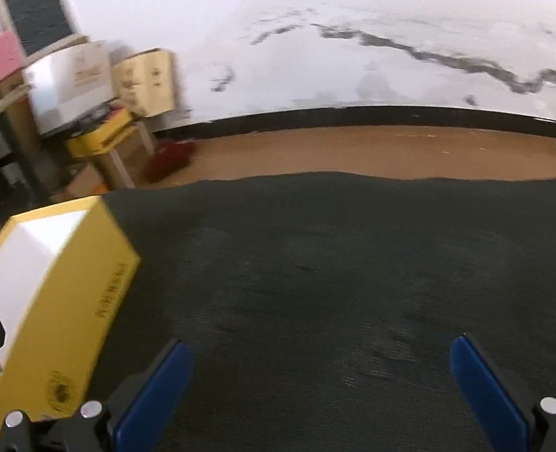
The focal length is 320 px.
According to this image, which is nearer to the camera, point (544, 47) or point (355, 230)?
point (355, 230)

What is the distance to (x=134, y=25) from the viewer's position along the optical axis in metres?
1.355

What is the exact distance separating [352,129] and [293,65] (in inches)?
17.09

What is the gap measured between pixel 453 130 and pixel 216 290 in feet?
4.873

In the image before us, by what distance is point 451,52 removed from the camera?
1.155 meters

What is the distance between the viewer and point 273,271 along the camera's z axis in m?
0.338

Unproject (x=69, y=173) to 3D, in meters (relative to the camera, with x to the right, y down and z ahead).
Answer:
(-1.026, -0.271, 1.307)

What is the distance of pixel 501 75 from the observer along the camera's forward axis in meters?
1.132

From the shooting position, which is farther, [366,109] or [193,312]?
[366,109]

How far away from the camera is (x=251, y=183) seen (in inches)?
18.65

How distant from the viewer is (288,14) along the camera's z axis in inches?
48.59

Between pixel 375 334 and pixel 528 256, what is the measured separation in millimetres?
201

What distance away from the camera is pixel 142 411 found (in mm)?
73

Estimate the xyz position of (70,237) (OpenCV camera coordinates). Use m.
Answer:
(-0.218, 0.007, 0.281)

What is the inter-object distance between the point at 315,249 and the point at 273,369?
142 mm

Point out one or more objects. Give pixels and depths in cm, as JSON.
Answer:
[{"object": "dark mat", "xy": [374, 275], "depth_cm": 30.5}, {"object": "dark crack", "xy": [452, 61], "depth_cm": 118.2}, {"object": "box", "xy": [77, 306], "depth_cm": 28.1}]

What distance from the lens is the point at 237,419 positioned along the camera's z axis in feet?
0.744

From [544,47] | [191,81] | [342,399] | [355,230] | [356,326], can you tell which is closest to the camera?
[342,399]
